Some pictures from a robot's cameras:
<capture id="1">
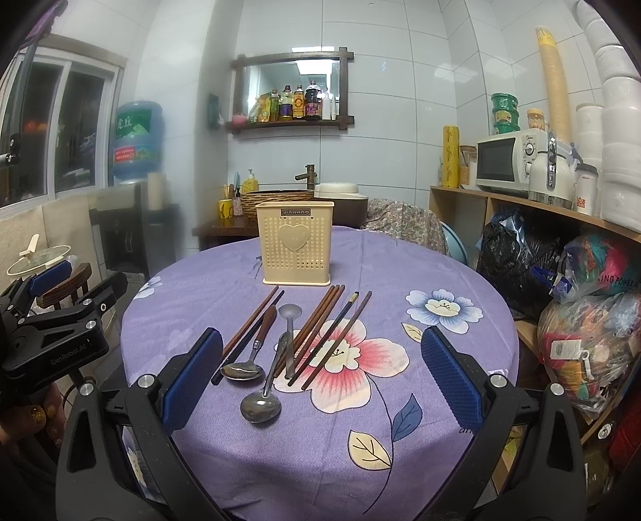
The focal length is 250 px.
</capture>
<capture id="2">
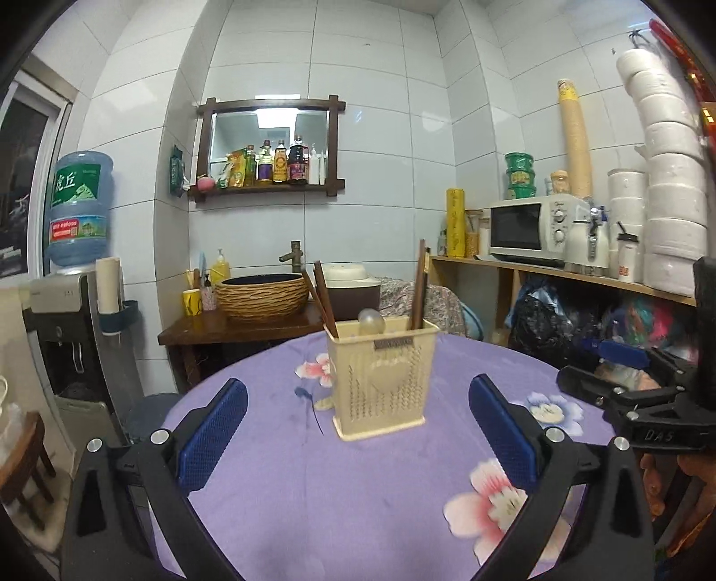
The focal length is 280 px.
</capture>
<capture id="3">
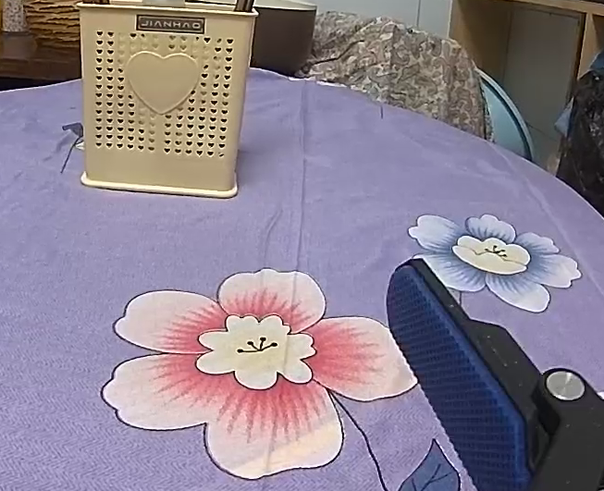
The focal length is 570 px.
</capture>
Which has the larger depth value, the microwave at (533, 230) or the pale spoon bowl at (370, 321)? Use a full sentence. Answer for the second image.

From the camera's viewpoint, the farther of the microwave at (533, 230) and the pale spoon bowl at (370, 321) is the microwave.

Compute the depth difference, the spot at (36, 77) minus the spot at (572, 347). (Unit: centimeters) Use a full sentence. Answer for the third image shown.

The spot at (36, 77) is farther from the camera than the spot at (572, 347) by 61.8 cm.

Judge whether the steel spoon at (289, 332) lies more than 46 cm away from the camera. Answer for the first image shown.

No.

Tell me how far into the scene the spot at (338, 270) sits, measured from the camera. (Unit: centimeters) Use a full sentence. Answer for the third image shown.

Measured from the camera, the spot at (338, 270) is 39.1 cm away.

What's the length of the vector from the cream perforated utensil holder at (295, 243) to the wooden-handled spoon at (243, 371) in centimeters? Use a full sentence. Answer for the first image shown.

A straight line from the cream perforated utensil holder at (295, 243) to the wooden-handled spoon at (243, 371) would be 26.5 cm long.

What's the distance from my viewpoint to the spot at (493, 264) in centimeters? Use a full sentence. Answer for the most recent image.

Measured from the camera, the spot at (493, 264) is 41.8 cm away.

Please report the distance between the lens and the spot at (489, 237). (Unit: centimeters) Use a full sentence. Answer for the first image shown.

As far as I can tell, the spot at (489, 237) is 73.0 cm from the camera.

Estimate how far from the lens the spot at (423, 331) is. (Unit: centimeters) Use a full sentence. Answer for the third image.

The camera is separated from the spot at (423, 331) by 11.0 cm.

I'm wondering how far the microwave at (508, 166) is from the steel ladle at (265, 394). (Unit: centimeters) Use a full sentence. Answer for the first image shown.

Going straight from the steel ladle at (265, 394) to the microwave at (508, 166) covers 109.0 cm.

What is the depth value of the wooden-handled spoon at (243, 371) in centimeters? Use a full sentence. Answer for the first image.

In camera coordinates, the wooden-handled spoon at (243, 371) has a depth of 22.9 cm.

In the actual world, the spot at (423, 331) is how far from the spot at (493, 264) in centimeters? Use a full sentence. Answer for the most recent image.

In the real scene, the spot at (423, 331) and the spot at (493, 264) are separated by 33.1 cm, point to point.

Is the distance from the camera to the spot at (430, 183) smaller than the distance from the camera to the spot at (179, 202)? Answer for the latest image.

No.

